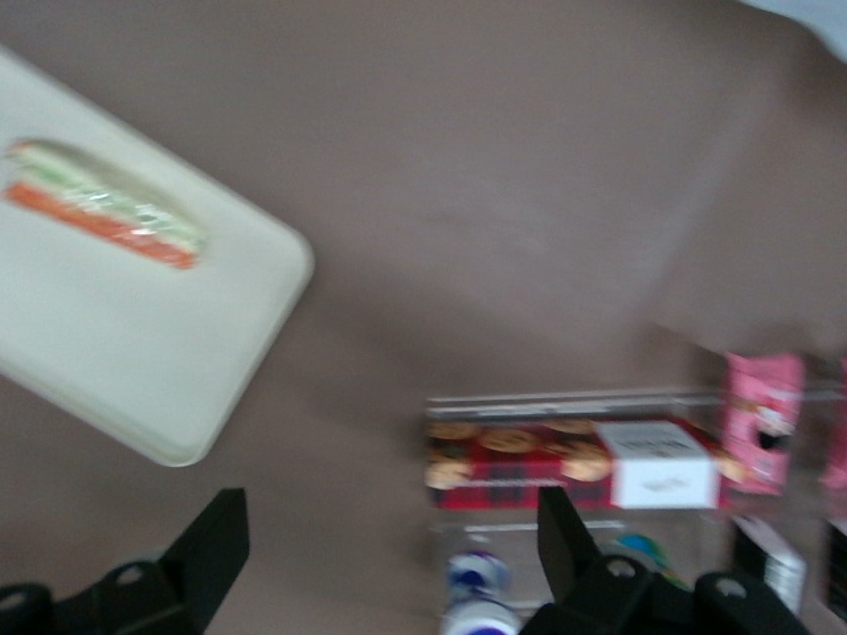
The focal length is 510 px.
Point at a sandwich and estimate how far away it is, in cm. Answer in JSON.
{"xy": [109, 209], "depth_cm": 46.4}
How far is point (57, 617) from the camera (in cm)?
9.3
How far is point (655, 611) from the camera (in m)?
0.090
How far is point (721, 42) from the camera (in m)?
0.450
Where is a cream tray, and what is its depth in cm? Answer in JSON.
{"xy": [119, 343], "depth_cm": 49.4}
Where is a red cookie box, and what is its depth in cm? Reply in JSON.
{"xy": [530, 467], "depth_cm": 38.8}
